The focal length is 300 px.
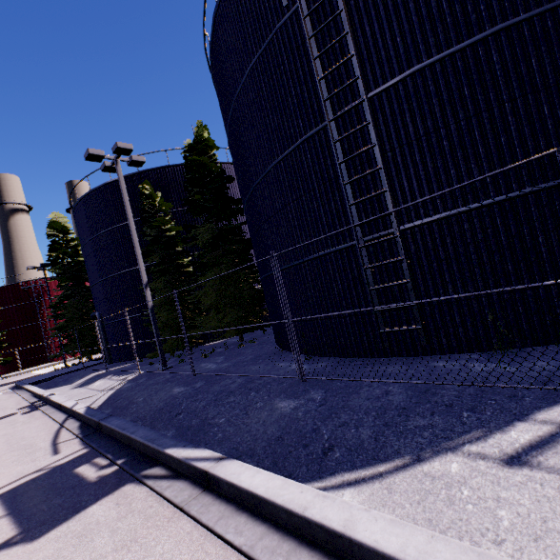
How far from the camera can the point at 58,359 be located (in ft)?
144

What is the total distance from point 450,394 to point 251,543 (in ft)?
11.7

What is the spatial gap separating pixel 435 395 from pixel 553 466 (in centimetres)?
183

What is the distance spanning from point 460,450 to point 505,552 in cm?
121

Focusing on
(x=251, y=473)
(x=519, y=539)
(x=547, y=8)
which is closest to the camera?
(x=519, y=539)

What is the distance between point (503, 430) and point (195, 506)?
3808mm

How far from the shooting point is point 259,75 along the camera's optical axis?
30.5 ft

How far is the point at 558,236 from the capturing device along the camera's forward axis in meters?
5.59

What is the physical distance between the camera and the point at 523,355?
5532mm

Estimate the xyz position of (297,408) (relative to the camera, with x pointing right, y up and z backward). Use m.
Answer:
(0.34, -2.44, -5.73)

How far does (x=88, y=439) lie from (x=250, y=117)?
10122 mm

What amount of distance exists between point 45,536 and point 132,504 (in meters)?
1.03

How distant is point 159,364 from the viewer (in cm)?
1503

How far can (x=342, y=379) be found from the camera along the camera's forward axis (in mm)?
6331

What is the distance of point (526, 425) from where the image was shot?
3580 millimetres

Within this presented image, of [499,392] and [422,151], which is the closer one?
[499,392]

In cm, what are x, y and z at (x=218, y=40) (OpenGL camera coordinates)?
(-220, 860, -1120)

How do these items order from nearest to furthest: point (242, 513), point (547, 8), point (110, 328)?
point (242, 513), point (547, 8), point (110, 328)

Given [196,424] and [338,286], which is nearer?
[196,424]

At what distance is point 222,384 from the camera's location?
28.7ft

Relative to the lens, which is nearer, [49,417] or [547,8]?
[547,8]

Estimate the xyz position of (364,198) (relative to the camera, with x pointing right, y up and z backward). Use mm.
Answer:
(1921, 1849, -6950)

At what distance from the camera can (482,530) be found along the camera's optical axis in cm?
264
